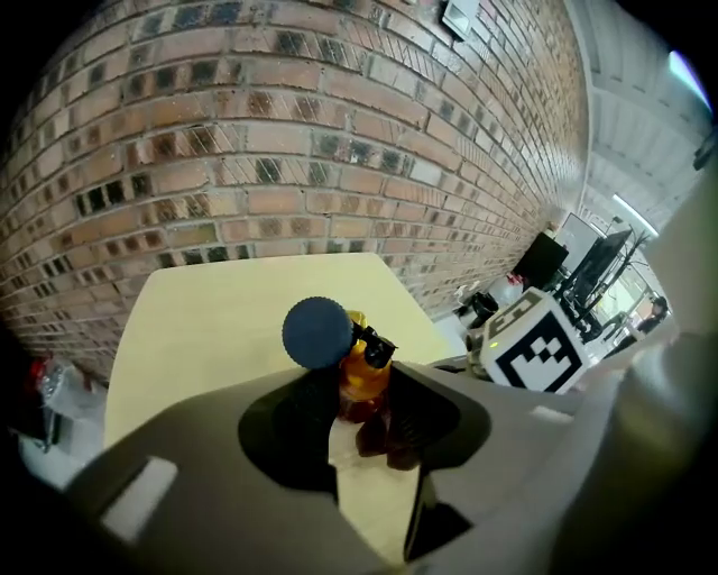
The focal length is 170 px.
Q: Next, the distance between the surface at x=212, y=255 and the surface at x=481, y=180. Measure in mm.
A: about 871 millimetres
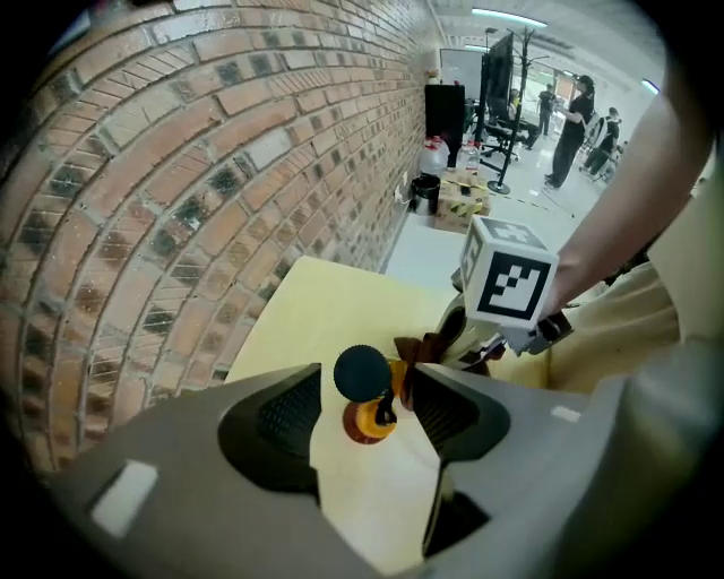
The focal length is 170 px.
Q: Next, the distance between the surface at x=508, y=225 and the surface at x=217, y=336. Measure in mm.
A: about 496 millimetres
